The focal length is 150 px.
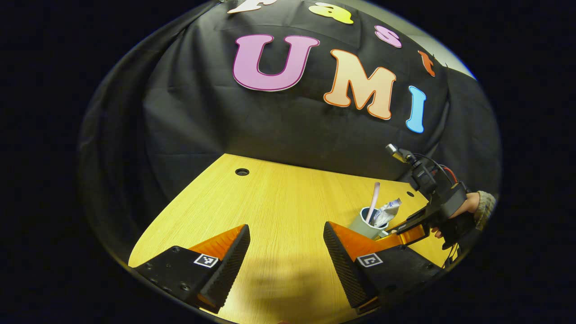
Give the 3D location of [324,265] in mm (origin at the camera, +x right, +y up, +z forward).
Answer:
(77, -237, 228)

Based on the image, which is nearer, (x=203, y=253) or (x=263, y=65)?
(x=203, y=253)

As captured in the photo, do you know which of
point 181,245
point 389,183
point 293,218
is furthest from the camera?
point 389,183

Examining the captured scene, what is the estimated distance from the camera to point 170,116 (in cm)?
40.3

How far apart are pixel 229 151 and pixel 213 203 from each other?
319mm

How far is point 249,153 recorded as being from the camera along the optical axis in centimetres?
59.7

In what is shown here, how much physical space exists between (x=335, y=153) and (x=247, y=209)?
44.5cm

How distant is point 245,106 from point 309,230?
20.05 inches

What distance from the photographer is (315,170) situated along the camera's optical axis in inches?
25.01

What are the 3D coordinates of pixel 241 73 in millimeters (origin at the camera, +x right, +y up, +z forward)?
(-168, 383, 399)

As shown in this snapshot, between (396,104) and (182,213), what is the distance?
92.0 centimetres

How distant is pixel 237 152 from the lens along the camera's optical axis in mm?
592

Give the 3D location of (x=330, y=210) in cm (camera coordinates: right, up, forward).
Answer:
(13.0, -15.3, 40.6)

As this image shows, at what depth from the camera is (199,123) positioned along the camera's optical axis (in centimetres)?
47.9

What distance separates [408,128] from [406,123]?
38mm

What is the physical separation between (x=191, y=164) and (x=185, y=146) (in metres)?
0.095

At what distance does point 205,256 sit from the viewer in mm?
66

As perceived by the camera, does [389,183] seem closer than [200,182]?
No

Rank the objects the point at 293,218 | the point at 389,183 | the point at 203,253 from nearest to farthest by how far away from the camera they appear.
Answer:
the point at 203,253
the point at 293,218
the point at 389,183

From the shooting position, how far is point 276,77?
420 mm

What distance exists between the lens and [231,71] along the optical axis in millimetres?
391

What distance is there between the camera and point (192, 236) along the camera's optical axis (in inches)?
8.82

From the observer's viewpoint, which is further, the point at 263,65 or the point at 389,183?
the point at 389,183
